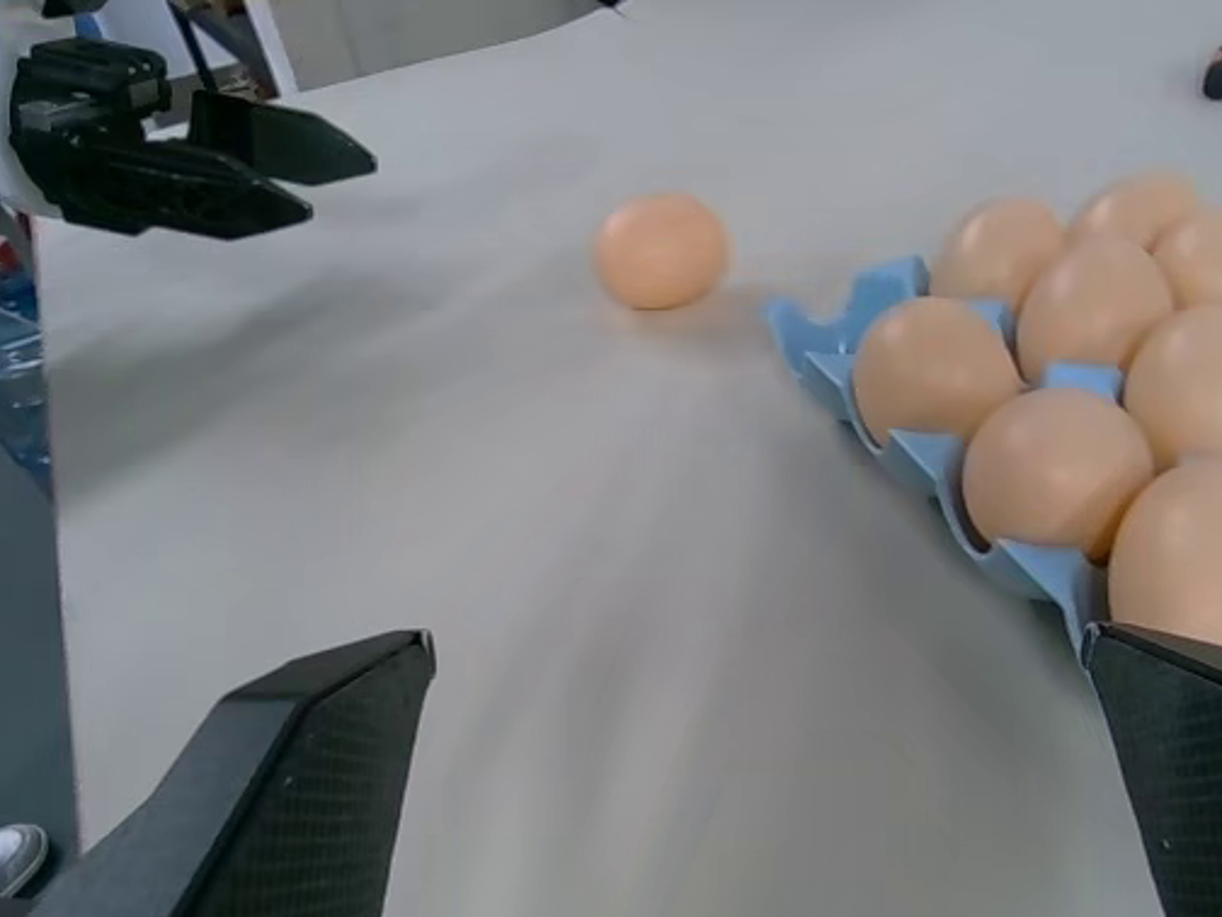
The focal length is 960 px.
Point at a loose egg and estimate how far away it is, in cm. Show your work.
Location: (665, 248)
Edge pixels: (595, 252), (731, 252)
Span in the image = 731 - 595 = 136 px
Physical span ~ 4.8 cm
Distance = focal length * physical span / span in the image = 960 * 4.8 / 136 = 33.9 cm
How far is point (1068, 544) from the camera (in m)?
0.20
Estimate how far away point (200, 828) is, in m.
0.06
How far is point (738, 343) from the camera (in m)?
0.33
